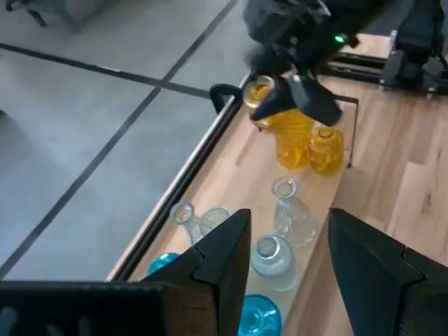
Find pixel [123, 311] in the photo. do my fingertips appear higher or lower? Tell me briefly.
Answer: The fingertips are higher in the photo.
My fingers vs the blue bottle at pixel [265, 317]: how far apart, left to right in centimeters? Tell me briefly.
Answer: From here, 1.1 centimetres left.
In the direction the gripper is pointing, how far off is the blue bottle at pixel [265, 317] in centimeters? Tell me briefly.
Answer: 19.2 centimetres along the approach axis.
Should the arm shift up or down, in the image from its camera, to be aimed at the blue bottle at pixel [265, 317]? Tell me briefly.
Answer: Move the hand down.
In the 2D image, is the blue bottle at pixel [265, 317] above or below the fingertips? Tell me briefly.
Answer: The blue bottle at pixel [265, 317] appears below the fingertips in the 2D image.
